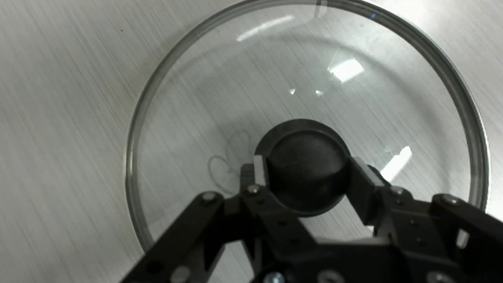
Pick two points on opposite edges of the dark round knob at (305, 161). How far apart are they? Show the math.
Real span ≈ 5.3 cm
Opposite edges: (289, 121), (326, 210)
Span in the image = √((326 − 289)² + (210 − 121)²) = 96 px
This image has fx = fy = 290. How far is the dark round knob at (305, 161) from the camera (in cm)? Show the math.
Depth = focal length × real span / span in the image = 290 × 5.3 / 96 = 16.0 cm
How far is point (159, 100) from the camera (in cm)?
23.3
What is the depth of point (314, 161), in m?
0.153
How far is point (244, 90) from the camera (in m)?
0.227
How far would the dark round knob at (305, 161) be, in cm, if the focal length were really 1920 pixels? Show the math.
Depth = focal length × real span / span in the image = 1920 × 5.3 / 96 = 106.0 cm
